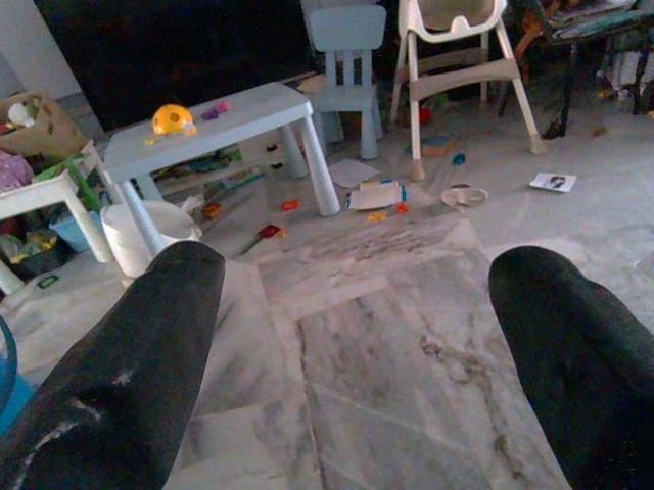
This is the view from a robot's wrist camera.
1. What's the camera's distance to the surface at (341, 268)?
[1] 28.1 inches
[2] 52.5 inches
[2]
2. What's the distance from my viewpoint to the surface at (107, 251)?
[1] 31.1 inches
[2] 66.4 inches
[2]
3. I'd like the distance from the camera to the surface at (545, 387).
[1] 3.0 inches
[2] 1.4 inches
[3] 6.4 inches
[1]
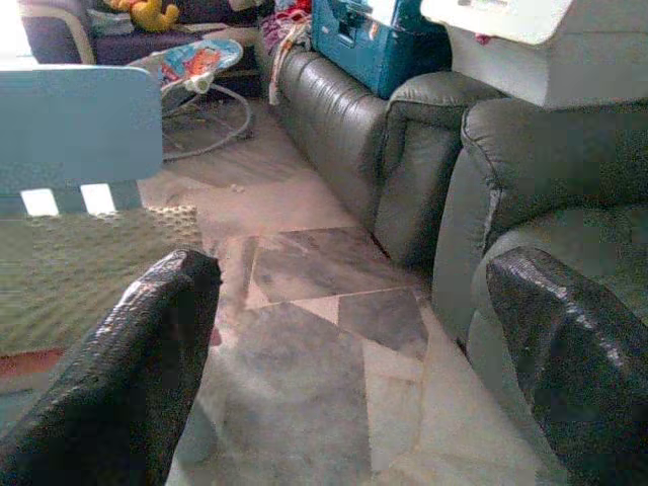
4. What's the camera's distance to the surface at (575, 18)?
[1] 11.6 inches
[2] 24.8 inches
[2]
5. What's the distance from my viewpoint to the surface at (560, 110)?
[1] 29.3 inches
[2] 105.2 inches
[3] 55.5 inches
[4] 199.4 inches
[1]
6. I'd like the distance from the camera to the surface at (469, 468).
[1] 32.6 inches
[2] 22.5 inches
[1]
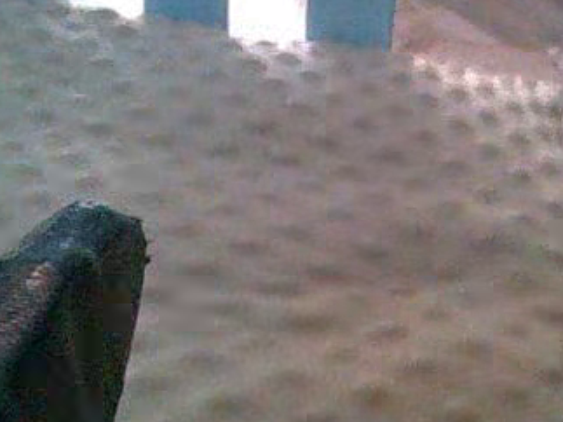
7. What's the camera's distance to the surface at (103, 297)?
[1] 3.5 inches
[2] 1.6 inches
[1]
8. What's the distance from my viewpoint to the surface at (492, 211)?
[1] 1.0 inches
[2] 10.2 inches
[3] 2.2 inches
[4] 4.7 inches
[2]
9. I'd like the distance from the camera to the surface at (243, 121).
[1] 18.2 inches
[2] 11.6 inches
[3] 44.6 inches
[4] 28.5 inches
[2]
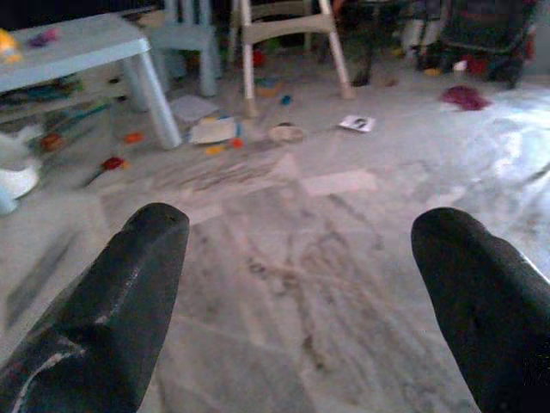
10. What's the camera's distance to the surface at (272, 261)?
[1] 77.5 inches
[2] 40.4 inches
[2]
11. What's the distance from my viewpoint to the surface at (240, 268)?
[1] 24.3 inches
[2] 39.8 inches
[3] 65.4 inches
[2]
12. I'd like the distance from the camera to the surface at (251, 272).
[1] 64.1 inches
[2] 39.4 inches
[2]
